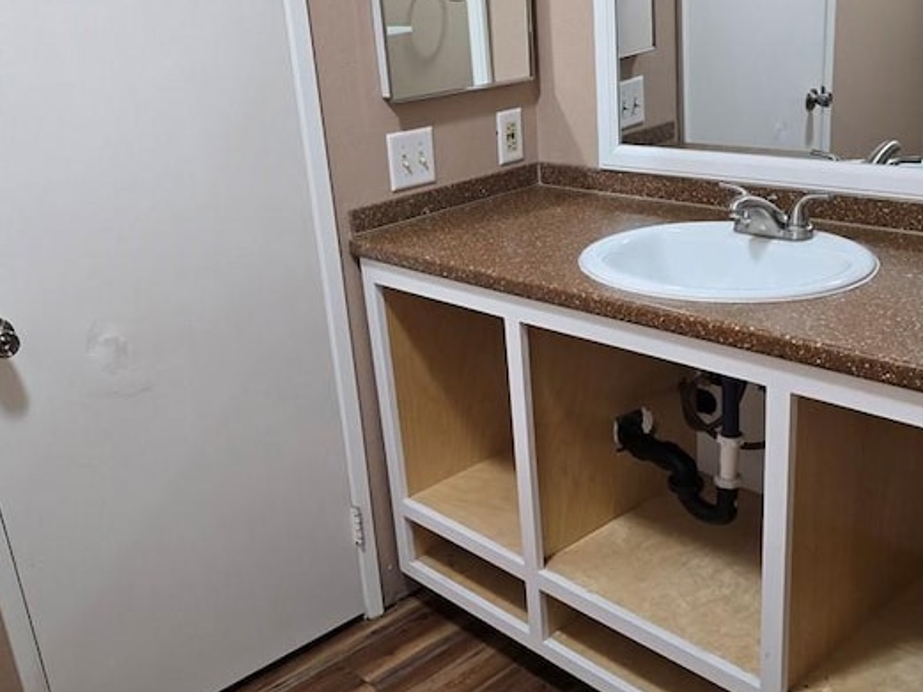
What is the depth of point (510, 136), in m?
2.297
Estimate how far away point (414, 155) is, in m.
2.148
